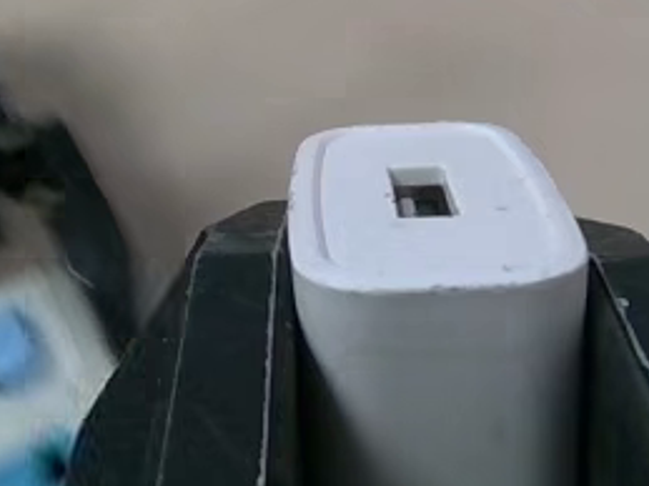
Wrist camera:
Q: depth from camera for the spot at (529, 291)
A: approximately 7.0 centimeters
Q: does the spot at (354, 146) sit further than 15 centimeters away from the lens
A: no
Q: How far is the spot at (38, 356) from where the picture was taken?
A: approximately 20.7 centimeters
Q: Tell me how far it is between the spot at (364, 256) and the spot at (191, 442).
A: approximately 1.9 centimeters
Q: what is distance of the spot at (191, 442) to the camera
A: approximately 6.2 centimeters
